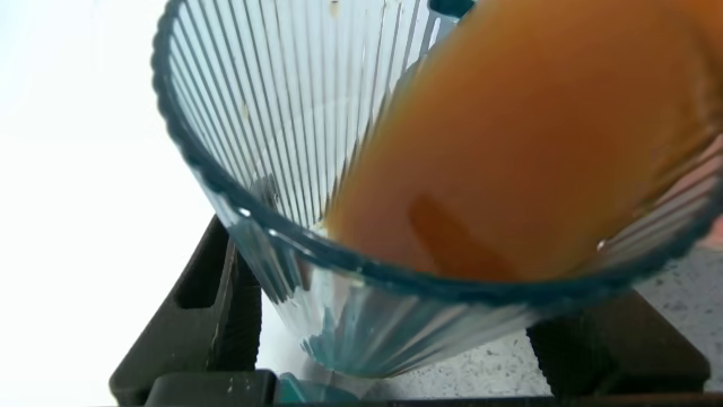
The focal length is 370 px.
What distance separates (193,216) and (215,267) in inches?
11.53

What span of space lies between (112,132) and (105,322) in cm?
19.0

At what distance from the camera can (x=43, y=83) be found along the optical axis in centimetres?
31.3

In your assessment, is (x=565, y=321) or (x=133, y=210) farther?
(x=133, y=210)

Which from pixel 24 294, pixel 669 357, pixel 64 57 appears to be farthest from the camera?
pixel 24 294

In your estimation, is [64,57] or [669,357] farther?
[64,57]

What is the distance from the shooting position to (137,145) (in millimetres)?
330

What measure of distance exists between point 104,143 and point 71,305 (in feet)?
0.549

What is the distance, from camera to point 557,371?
0.267 feet

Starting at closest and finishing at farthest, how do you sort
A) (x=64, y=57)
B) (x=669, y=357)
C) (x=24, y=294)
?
(x=669, y=357) < (x=64, y=57) < (x=24, y=294)

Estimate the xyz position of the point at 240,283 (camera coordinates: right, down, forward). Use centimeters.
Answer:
(-2.5, 1.8, 8.1)

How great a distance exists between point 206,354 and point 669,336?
0.087 meters

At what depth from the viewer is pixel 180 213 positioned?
13.61 inches

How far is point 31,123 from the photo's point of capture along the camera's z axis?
320mm

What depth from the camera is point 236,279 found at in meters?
0.080

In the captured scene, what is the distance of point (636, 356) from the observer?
65mm

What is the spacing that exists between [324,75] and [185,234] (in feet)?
0.956

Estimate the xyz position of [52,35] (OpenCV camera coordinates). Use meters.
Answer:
(-0.255, -0.141, 0.305)

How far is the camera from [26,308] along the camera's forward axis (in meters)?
0.355

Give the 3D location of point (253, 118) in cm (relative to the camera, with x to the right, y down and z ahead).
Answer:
(-2.8, -2.3, 9.9)

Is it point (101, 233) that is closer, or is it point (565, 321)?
point (565, 321)

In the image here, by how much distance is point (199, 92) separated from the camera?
7.3cm

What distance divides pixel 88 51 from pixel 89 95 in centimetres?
3.7
